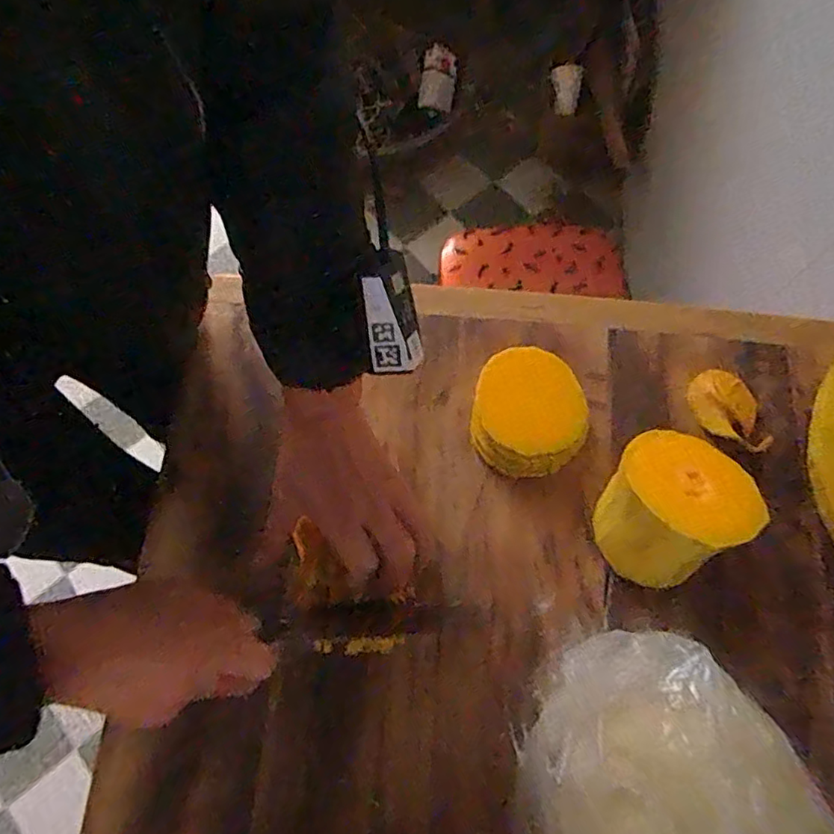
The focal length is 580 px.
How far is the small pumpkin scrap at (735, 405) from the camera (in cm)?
45.8
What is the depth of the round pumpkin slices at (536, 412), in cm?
44.5
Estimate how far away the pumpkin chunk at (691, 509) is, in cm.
40.3
